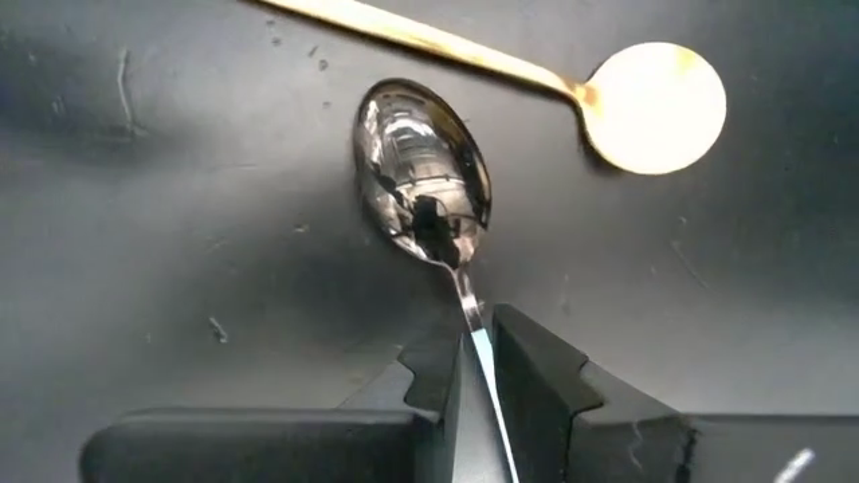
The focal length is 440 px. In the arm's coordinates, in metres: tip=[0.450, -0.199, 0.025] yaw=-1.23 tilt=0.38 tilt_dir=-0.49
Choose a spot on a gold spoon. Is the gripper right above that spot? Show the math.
Gold spoon: at (642, 103)
Where the gripper would land: (445, 301)
Offset right in the picture ≈ 0.062 m
Offset up in the picture ≈ 0.061 m
Picture right, in the arm's axes = (cos(yaw), sin(yaw)) = (cos(-1.23), sin(-1.23)) = (0.334, -0.942)
Picture up, in the arm's axes = (-sin(yaw), cos(yaw)) = (0.942, 0.334)
Move = offset right × picture right + offset up × picture up = 0.062 × (0.334, -0.942) + 0.061 × (0.942, 0.334) = (0.078, -0.038) m
Goal = tip + move = (0.450, -0.199) + (0.078, -0.038) = (0.528, -0.237) m
Distance to move = √(0.078² + (-0.038)²) = 0.087 m
Lined up (within 0.02 m)? 0.087 ≥ 0.02, so no
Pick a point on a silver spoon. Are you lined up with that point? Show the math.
Silver spoon: at (422, 164)
Where the gripper would land: (445, 301)
Offset right in the picture ≈ -0.010 m
Offset up in the picture ≈ 0.040 m
Picture right, in the arm's axes = (cos(yaw), sin(yaw)) = (cos(-1.23), sin(-1.23)) = (0.334, -0.942)
Picture up, in the arm's axes = (-sin(yaw), cos(yaw)) = (0.942, 0.334)
Move = offset right × picture right + offset up × picture up = -0.010 × (0.334, -0.942) + 0.040 × (0.942, 0.334) = (0.034, 0.023) m
Goal = tip + move = (0.450, -0.199) + (0.034, 0.023) = (0.484, -0.176) m
Distance to move = √(0.034² + 0.023²) = 0.041 m
Lined up (within 0.02 m)? 0.041 ≥ 0.02, so no
